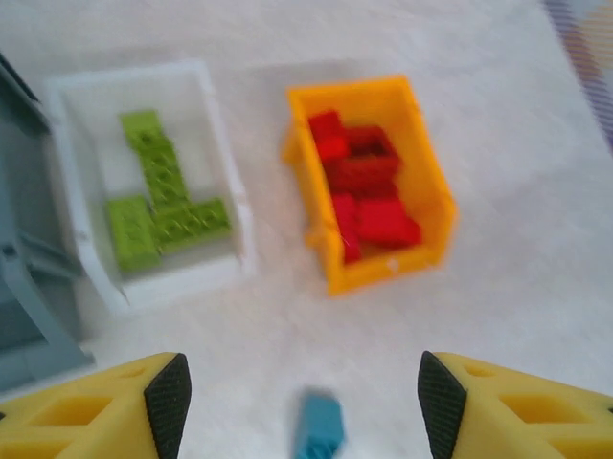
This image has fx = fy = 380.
Keeping the white bin at (221, 134) where it is, which way must the orange-yellow bin at (426, 172) be moved to reach it, right or left?
Left.
Which vertical direction in the image should the gripper move in to line up with the white bin at (221, 134)?
Up.
i'm wondering: would 10 centimetres forward leave the fingertips short of the orange-yellow bin at (426, 172)?
Yes.
